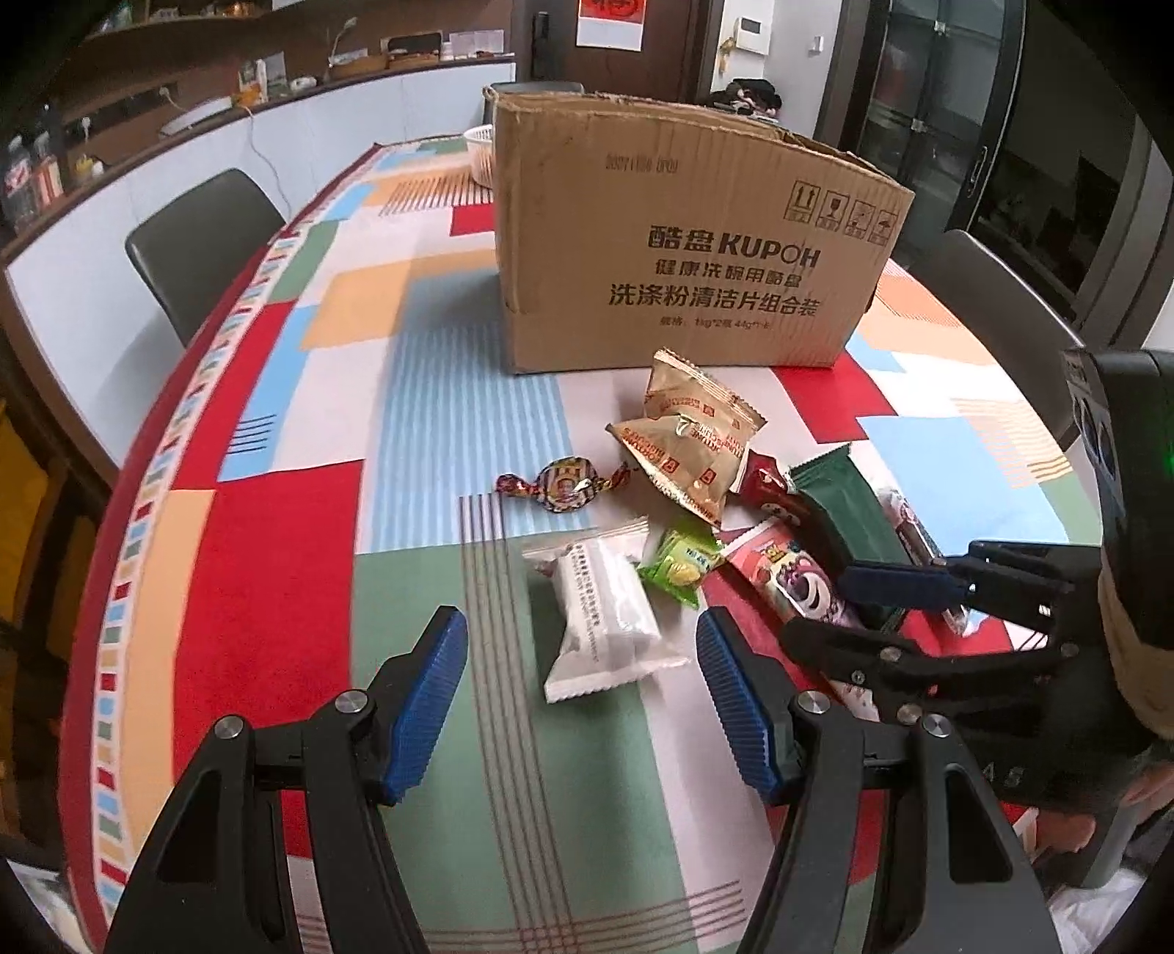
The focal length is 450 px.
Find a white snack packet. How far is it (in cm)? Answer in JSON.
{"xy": [613, 643], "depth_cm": 14.4}
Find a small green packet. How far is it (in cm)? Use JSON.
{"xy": [687, 555], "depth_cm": 17.6}
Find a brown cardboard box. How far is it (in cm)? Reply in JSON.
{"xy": [711, 236], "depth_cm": 19.0}
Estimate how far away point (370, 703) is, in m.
0.072
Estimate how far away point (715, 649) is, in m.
0.098
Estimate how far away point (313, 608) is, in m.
0.166
